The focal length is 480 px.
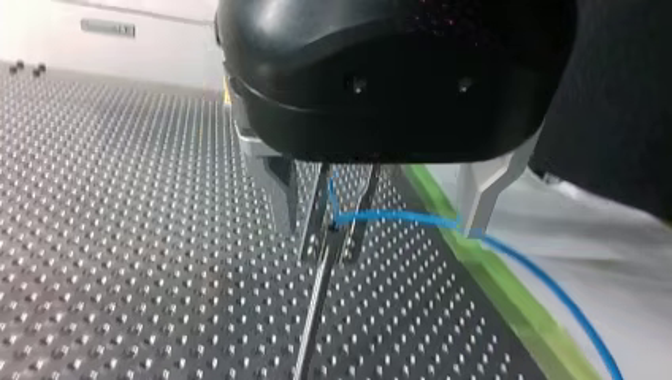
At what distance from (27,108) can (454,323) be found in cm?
56.9

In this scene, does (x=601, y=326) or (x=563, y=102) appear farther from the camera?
(x=563, y=102)

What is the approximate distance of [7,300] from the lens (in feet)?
1.05

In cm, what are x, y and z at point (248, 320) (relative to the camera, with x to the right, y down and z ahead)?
(-6.8, 8.4, 35.1)

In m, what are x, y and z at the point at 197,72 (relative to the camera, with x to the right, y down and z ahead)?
(-0.368, -0.340, 1.232)

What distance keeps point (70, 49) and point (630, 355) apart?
125.4cm

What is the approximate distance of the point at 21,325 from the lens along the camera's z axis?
11.99 inches

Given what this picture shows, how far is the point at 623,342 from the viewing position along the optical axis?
1.389 ft

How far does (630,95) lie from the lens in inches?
29.50

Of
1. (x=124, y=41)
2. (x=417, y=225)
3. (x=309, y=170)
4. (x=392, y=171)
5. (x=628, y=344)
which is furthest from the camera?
(x=124, y=41)

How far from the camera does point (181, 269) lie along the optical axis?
0.39m

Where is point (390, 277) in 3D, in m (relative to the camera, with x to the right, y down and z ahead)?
(0.045, 0.066, 0.436)

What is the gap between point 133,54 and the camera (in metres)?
1.18

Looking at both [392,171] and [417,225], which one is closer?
[417,225]

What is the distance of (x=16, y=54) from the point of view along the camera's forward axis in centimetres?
111.4

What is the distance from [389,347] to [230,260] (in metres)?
0.15

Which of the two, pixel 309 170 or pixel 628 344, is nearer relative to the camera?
pixel 628 344

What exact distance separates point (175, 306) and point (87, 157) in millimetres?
261

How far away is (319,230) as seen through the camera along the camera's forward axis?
0.24m

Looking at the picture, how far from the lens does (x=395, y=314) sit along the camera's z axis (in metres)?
0.39

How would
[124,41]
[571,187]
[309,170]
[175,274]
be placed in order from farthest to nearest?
[124,41], [571,187], [309,170], [175,274]

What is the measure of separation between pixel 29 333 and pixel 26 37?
42.40 inches

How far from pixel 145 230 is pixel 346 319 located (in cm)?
19.4
